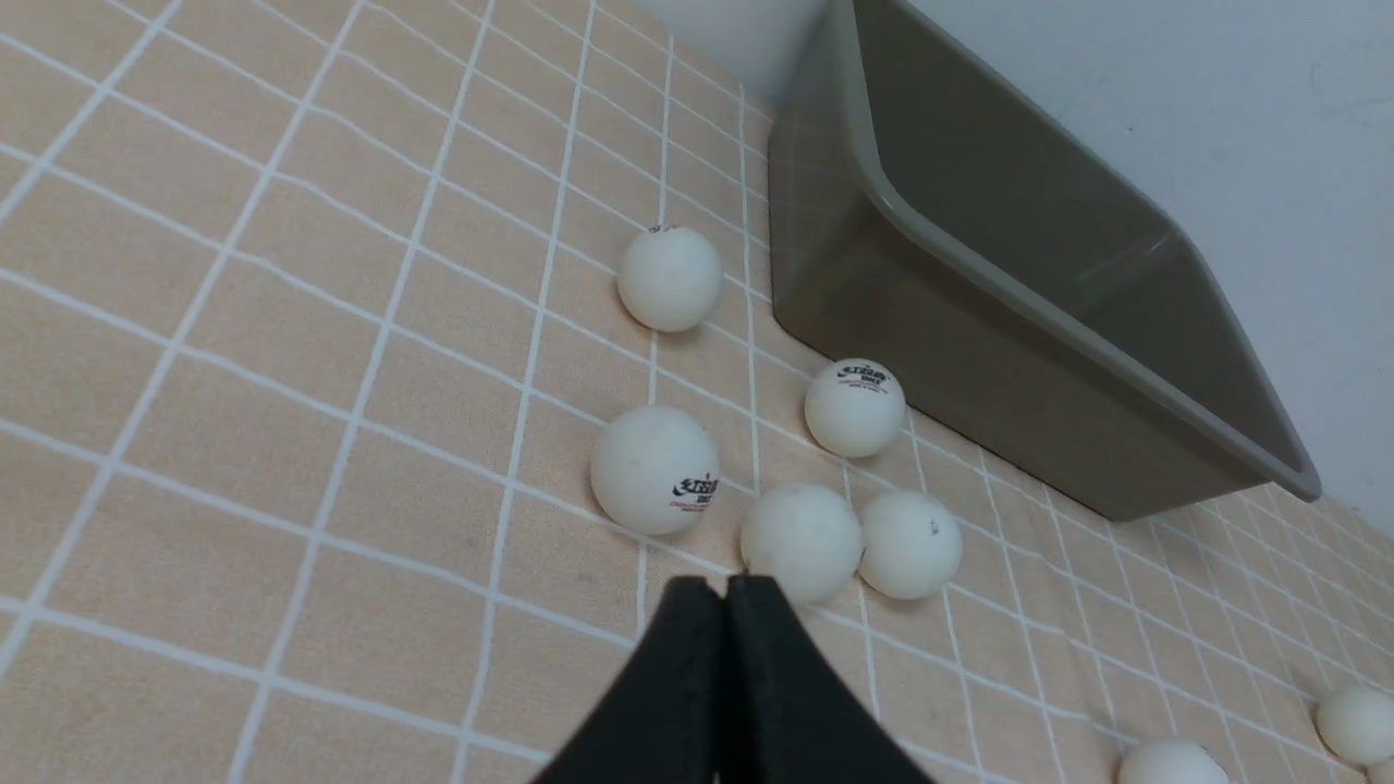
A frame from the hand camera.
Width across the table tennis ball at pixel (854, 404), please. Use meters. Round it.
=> around 0.04 m
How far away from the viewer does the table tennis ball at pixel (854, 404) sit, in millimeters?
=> around 379 mm
